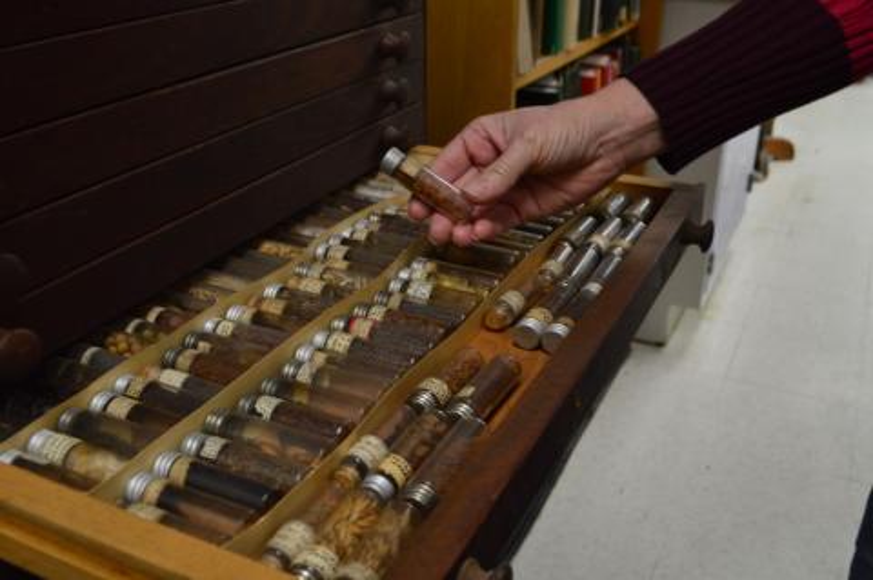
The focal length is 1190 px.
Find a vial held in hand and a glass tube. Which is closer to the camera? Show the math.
Vial held in hand: pixel (428, 186), depth: about 80.2 cm
Glass tube: pixel (188, 504), depth: about 64.1 cm
Depths: 64.1 < 80.2
Answer: glass tube
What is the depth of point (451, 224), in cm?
81.5
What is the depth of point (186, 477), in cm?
65.5
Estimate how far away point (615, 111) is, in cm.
80.7
